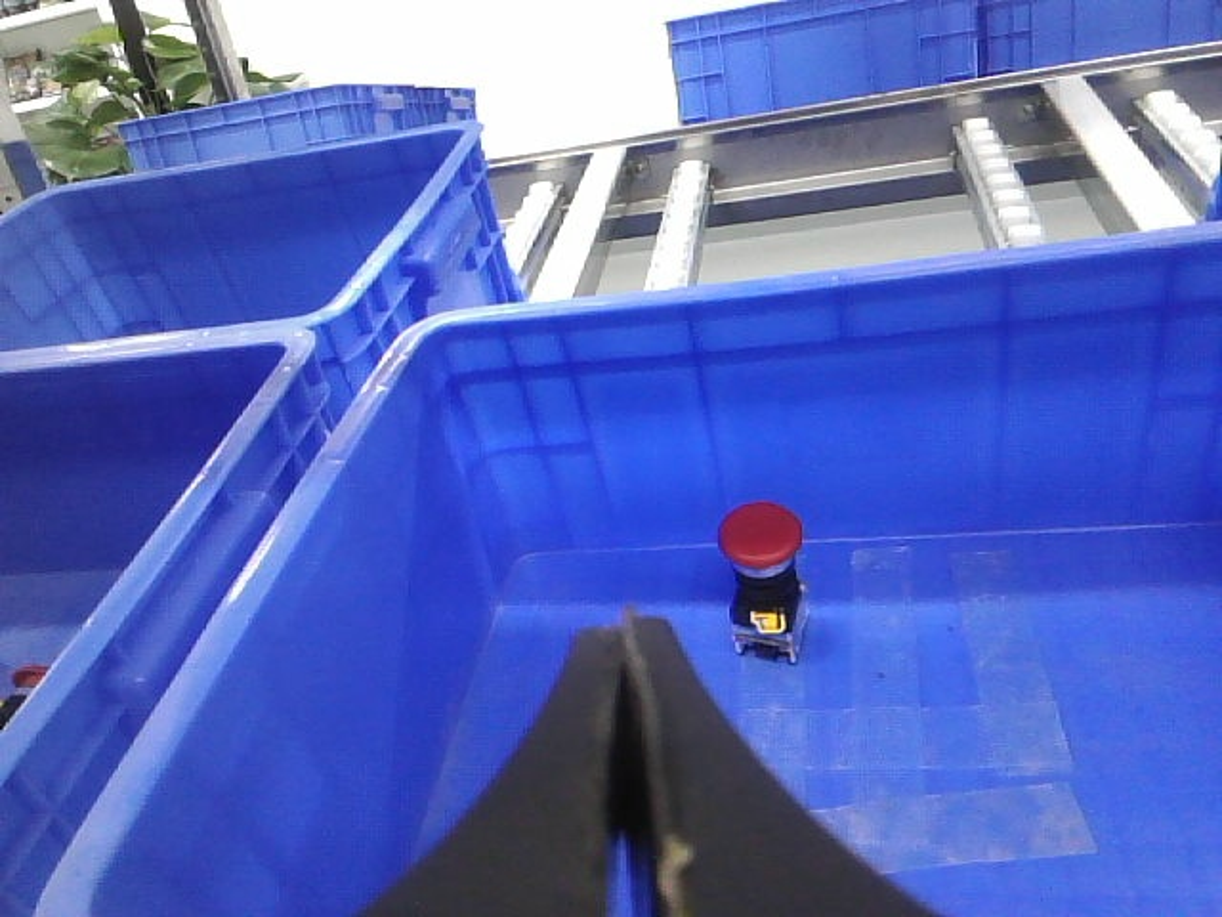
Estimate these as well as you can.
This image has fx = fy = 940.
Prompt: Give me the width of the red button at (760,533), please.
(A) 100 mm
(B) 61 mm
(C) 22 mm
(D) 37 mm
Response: (D) 37 mm

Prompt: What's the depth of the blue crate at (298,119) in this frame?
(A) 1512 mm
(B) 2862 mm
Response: (A) 1512 mm

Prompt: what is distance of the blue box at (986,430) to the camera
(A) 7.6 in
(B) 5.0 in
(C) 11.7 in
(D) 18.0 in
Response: (D) 18.0 in

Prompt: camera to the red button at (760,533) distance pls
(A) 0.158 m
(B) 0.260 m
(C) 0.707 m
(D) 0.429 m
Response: (D) 0.429 m

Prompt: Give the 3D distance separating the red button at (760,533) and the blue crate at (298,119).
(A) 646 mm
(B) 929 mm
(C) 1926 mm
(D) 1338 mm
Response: (D) 1338 mm

